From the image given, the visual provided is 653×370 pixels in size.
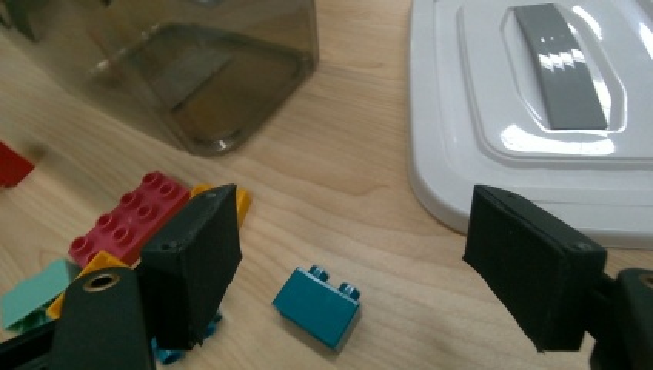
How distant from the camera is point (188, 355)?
14.6 centimetres

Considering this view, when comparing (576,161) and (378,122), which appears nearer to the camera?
(576,161)

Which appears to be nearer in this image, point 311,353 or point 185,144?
point 311,353

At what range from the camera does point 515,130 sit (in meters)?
0.178

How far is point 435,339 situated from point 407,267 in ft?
0.105

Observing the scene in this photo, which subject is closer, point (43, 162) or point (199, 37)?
point (199, 37)

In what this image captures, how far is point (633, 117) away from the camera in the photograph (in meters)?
0.174

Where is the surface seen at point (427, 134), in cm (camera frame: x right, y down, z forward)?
(5.6, -2.7, 18.3)

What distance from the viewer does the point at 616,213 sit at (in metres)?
0.145

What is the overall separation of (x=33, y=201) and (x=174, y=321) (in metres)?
0.220

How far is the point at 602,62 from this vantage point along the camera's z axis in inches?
7.87

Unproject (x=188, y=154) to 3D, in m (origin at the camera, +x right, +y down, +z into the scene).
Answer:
(-0.090, -0.020, 0.219)

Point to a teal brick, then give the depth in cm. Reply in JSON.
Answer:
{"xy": [318, 306], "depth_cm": 13.3}

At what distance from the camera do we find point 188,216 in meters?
0.078

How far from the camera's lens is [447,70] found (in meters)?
0.216

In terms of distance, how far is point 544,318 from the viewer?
69mm

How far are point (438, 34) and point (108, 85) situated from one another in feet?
0.714

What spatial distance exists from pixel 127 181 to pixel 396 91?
0.609 ft
